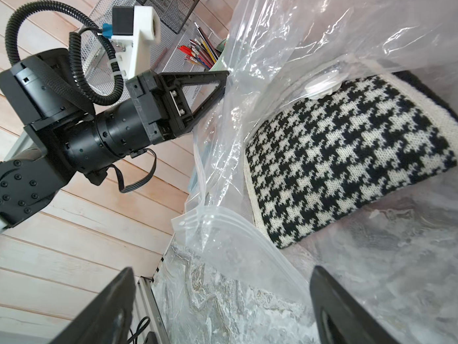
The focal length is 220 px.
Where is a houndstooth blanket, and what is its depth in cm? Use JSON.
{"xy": [348, 150], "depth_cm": 22.2}
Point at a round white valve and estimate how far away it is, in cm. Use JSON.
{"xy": [322, 86], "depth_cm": 26.3}
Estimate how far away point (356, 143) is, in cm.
21.9
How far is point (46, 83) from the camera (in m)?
0.214
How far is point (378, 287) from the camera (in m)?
0.221
